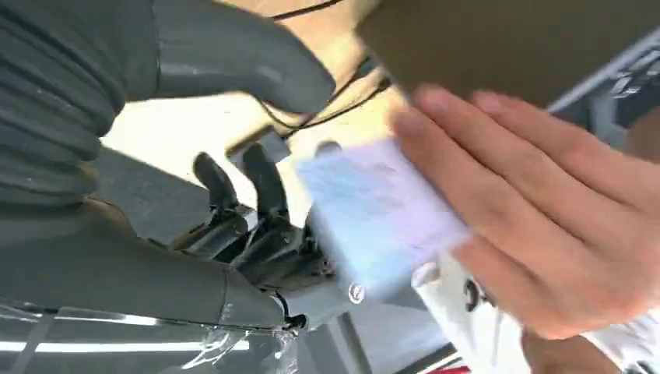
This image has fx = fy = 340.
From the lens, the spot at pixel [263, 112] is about 40.9 centimeters away.
